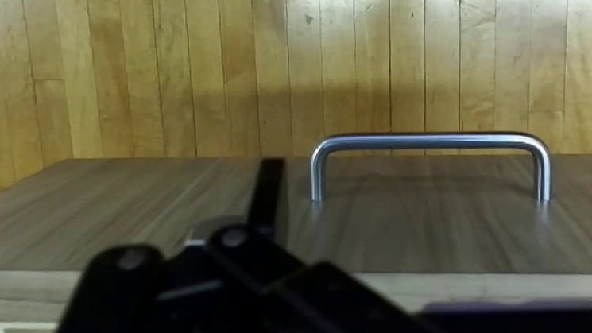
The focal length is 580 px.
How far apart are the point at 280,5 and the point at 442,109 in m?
0.327

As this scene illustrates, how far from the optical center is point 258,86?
1.010 metres

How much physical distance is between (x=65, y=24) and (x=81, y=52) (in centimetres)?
5.4

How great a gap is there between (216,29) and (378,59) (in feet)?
0.927

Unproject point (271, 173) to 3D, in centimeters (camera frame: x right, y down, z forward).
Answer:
(-0.6, 0.2, 14.6)

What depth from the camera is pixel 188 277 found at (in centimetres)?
11.7

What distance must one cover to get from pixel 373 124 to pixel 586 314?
915 millimetres

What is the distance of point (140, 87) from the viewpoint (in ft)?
3.388

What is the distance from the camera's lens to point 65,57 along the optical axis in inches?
40.82

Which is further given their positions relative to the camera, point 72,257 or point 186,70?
point 186,70

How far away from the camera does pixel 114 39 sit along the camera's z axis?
40.12 inches

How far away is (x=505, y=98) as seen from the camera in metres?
0.964

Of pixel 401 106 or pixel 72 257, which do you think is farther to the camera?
pixel 401 106

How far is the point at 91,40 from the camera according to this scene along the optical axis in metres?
1.024

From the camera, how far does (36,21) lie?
102.9 cm

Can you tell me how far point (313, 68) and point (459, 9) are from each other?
0.265 m

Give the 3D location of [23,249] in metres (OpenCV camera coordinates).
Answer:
(-0.102, 0.031, 0.230)

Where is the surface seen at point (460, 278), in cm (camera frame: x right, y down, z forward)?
(5.4, 3.7, 19.1)

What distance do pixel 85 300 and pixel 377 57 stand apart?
2.998ft

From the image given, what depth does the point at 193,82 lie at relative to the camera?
1.020 meters

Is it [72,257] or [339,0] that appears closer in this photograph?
[72,257]
